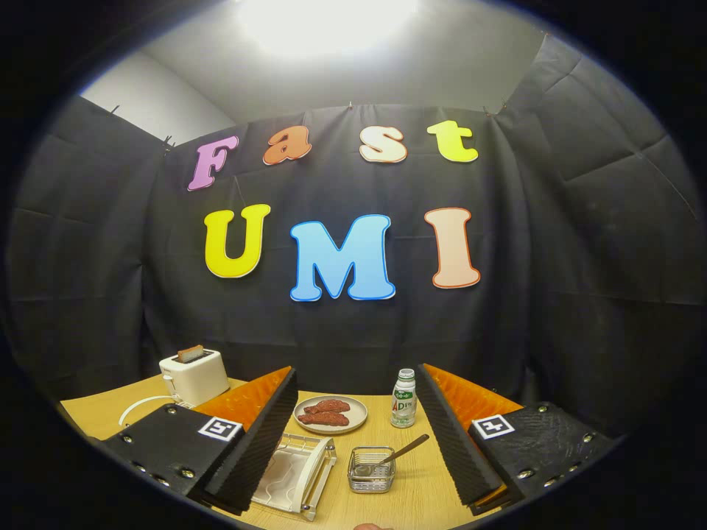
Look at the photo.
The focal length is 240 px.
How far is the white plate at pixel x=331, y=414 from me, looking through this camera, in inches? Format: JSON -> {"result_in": 19.8}
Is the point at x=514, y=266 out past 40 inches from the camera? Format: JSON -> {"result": false}
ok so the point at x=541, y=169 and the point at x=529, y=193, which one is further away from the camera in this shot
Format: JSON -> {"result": "point at x=529, y=193"}
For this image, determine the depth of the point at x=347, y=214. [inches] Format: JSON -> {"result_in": 32.1}
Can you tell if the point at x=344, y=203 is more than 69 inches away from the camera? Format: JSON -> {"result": false}
